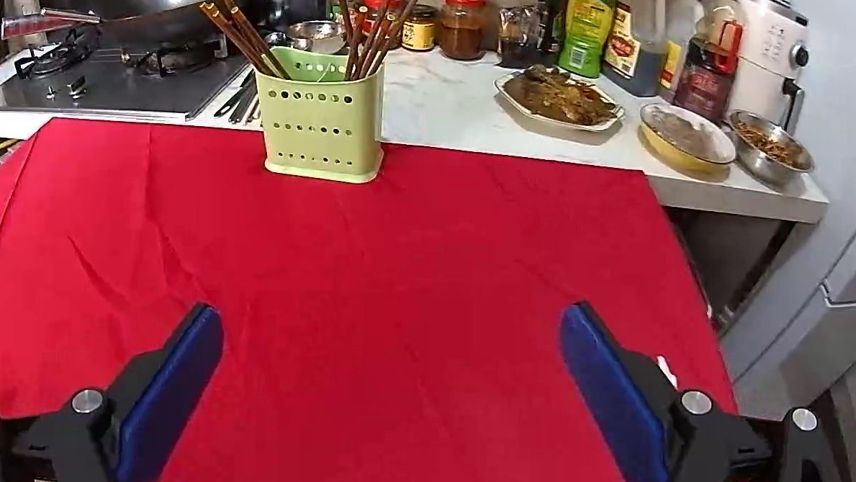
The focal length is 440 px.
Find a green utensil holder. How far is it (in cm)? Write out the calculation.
Pixel: (317, 118)
Edge pixels: (259, 107), (380, 123)
Span in the image = √((380 − 259)² + (123 − 107)²) = 122 px
Real span ≈ 14.1 cm
Distance = focal length × real span ÷ span in the image = 440 × 14.1 ÷ 122 = 50.9 cm
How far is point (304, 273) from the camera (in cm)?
41.3
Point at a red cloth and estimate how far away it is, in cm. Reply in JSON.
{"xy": [393, 426], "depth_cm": 29.5}
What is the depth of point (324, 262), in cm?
42.5
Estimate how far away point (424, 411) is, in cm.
30.6
